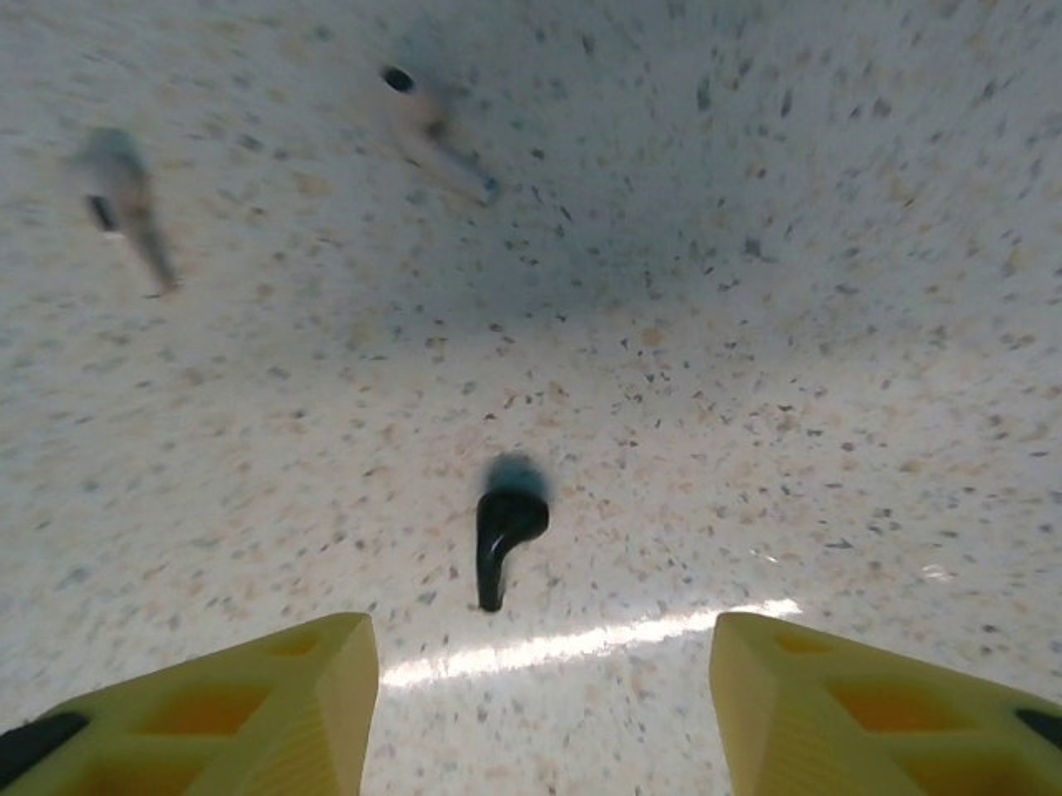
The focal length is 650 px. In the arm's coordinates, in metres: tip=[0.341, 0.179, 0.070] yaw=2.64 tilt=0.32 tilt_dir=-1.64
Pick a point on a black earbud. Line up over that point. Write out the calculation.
Black earbud: at (503, 534)
Where the gripper would land: (576, 512)
Offset right in the image ≈ -0.016 m
Offset up in the image ≈ -0.003 m
Image right, in the arm's axes = (cos(yaw), sin(yaw)) = (cos(2.64), sin(2.64)) = (-0.877, 0.481)
Image up, in the arm's axes = (-sin(yaw), cos(yaw)) = (-0.481, -0.877)
Move = offset right × image right + offset up × image up = -0.016 × (-0.877, 0.481) + (-0.003) × (-0.481, -0.877) = (0.015, -0.005) m
Goal = tip + move = (0.341, 0.179) + (0.015, -0.005) = (0.356, 0.174) m
Length of the move = √(0.015² + (-0.005)²) = 0.016 m
Already lined up (within 0.02 m)? 0.016 < 0.02, so yes
